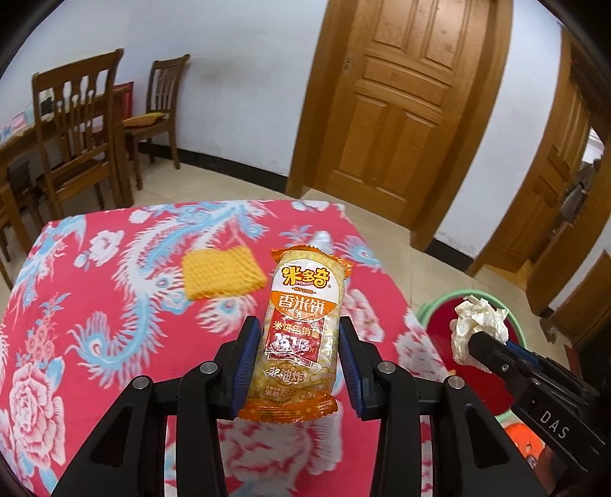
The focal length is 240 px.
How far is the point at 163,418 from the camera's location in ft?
0.20

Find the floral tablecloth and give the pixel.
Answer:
[96, 306]

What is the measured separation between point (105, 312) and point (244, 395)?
0.691 feet

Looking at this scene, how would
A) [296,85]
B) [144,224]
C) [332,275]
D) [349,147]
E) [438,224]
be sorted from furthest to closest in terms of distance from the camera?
[349,147] → [438,224] → [296,85] → [144,224] → [332,275]

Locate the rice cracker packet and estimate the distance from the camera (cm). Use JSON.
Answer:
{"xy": [301, 332], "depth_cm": 10.9}

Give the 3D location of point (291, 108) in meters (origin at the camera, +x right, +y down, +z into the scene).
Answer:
(-0.050, -0.887, 1.163)

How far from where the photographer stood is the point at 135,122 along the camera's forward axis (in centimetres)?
109.2

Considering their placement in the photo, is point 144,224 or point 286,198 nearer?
point 144,224

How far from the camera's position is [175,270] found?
24.5cm

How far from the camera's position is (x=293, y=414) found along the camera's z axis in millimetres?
94

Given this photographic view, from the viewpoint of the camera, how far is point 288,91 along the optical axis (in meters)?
1.10

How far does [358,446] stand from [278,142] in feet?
4.90

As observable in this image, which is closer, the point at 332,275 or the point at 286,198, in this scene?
the point at 332,275

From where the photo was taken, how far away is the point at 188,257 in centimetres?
24.2

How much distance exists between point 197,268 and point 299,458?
0.20m

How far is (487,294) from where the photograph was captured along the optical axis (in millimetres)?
332

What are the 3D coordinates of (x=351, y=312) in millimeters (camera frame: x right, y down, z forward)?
(57, 56, 255)

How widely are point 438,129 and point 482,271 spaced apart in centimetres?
107.5

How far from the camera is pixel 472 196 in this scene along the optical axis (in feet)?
3.40
